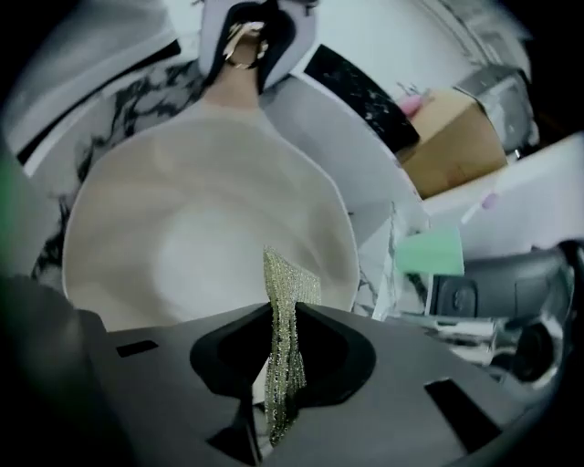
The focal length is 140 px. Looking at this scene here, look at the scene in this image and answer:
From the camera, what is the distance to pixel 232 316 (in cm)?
7.4

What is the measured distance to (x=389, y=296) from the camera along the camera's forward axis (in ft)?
0.512

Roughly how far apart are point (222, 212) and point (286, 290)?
14.1 cm

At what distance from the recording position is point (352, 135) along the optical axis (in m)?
0.159

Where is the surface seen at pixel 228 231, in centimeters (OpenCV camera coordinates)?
(-8.8, -0.4, 18.7)

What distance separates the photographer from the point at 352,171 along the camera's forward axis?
0.688ft

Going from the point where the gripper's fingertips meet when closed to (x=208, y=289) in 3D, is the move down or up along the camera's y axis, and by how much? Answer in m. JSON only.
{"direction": "down", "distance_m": 0.022}

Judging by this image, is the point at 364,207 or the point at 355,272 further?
the point at 364,207

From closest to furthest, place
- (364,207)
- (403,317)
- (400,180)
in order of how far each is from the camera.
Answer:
1. (403,317)
2. (400,180)
3. (364,207)

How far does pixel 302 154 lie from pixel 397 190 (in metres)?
0.182

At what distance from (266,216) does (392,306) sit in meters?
0.222

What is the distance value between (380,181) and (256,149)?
7.73 inches

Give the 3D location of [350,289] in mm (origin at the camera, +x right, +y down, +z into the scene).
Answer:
(79, 72, 164)

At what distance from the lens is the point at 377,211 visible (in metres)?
0.230

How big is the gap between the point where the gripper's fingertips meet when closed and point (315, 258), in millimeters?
98

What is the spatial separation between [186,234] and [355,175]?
0.906 feet

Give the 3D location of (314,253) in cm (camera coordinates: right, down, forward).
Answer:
(3.4, 2.7, 19.3)

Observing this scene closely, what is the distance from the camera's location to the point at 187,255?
16.0cm

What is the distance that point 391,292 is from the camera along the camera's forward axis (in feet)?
0.524

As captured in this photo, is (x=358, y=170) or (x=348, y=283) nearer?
(x=348, y=283)

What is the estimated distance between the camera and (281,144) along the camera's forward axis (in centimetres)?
11.7

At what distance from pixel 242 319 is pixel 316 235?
13.6cm

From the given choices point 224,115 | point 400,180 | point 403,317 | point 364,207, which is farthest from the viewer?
point 364,207

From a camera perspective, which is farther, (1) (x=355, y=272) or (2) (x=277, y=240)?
(2) (x=277, y=240)

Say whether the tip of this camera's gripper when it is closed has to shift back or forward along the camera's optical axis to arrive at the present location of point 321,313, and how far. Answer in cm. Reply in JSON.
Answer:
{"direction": "back", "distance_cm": 2.3}

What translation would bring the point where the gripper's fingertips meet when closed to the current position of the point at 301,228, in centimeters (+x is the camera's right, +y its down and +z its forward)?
(2.2, -6.1, 8.1)

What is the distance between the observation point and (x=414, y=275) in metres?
0.177
